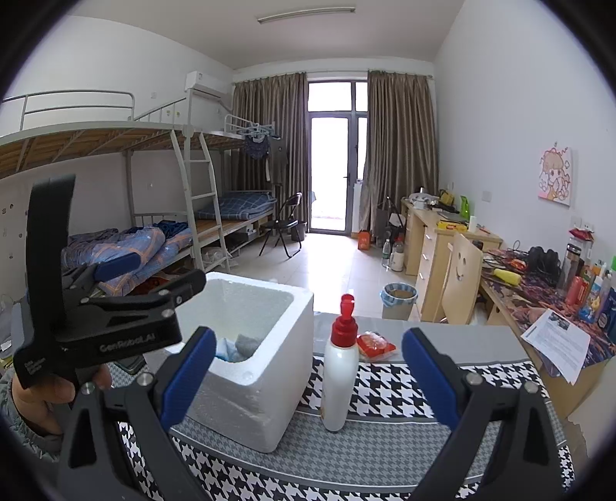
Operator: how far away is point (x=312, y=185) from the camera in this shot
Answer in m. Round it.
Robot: 3.6 metres
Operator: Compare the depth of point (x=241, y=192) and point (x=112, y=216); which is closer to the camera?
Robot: point (x=112, y=216)
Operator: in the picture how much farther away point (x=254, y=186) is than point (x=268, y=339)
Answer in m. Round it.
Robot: 3.4 metres
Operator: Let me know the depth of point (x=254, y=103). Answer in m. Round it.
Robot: 3.2 metres
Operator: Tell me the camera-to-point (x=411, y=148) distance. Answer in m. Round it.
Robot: 2.9 metres
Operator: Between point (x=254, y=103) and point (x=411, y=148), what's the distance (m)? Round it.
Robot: 2.6 metres
